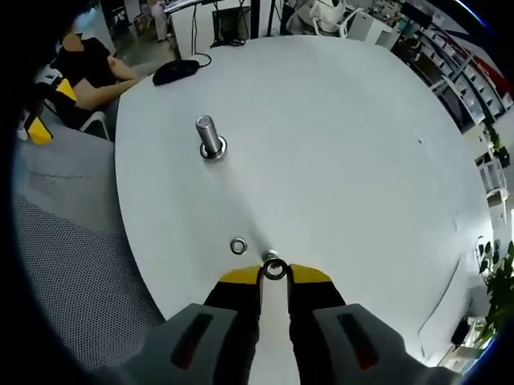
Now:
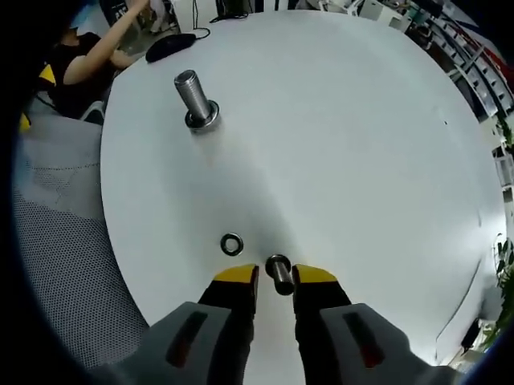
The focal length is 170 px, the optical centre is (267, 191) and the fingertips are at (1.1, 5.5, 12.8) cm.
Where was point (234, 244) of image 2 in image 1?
[240, 246]
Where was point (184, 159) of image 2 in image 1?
[198, 181]
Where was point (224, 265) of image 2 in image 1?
[230, 266]
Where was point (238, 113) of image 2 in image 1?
[241, 138]
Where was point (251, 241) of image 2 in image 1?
[253, 243]
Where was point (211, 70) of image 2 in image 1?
[216, 101]
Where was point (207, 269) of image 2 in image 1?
[216, 267]
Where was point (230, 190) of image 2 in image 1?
[236, 206]
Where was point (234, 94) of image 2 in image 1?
[236, 121]
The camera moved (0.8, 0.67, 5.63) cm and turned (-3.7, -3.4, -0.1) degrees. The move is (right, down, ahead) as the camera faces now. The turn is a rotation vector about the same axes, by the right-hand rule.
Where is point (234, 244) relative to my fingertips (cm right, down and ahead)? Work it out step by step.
Match in image 1: (240, 246)
Lens distortion: small
Corrected for the turn = (240, 246) rotated by (3.7, 3.4, 0.1) degrees = (251, 234)
Shift in x = 251 - 234 = 17 px
Pixels from centre = 251 - 267 = -16 px
Depth = (focal length * move right - pixels from centre * move ahead) / shift = (170 * 0.8 - (-16) * 5.63) / 17 = (136 - (-90.08)) / 17 = 226.08 / 17 = 13.3 cm
Right of the camera: about -2.8 cm
Down from the camera: about 4.4 cm
Offset = (right, down, depth) - fingertips = (-2.8, 4.4, 13.3) - (1.1, 5.5, 12.8) = (-3.9, -1.1, 0.5) cm
Between the fingers? maybe
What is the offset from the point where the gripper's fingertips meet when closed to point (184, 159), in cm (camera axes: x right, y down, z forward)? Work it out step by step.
Match in image 1: (198, 181)
Lens distortion: too large to triangulate
Depth by eye: about 15.5 cm
Right of the camera: about -8.5 cm
Down from the camera: about -3.3 cm
Offset = (right, down, depth) - fingertips = (-8.5, -3.3, 15.5) - (1.1, 5.5, 12.8) = (-9.6, -8.8, 2.7) cm
Between the fingers? no
